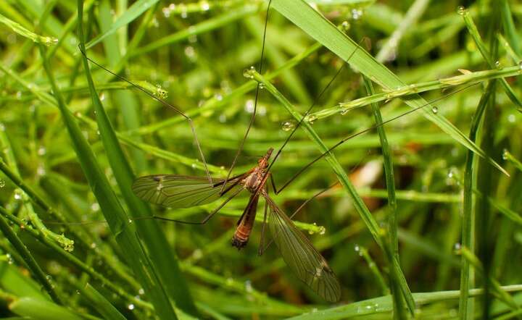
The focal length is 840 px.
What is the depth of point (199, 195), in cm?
15.5
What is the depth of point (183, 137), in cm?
20.7
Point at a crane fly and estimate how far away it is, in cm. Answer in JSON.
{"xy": [273, 216], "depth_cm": 15.3}
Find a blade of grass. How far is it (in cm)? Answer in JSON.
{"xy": [341, 177], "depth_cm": 13.2}
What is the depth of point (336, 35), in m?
0.136
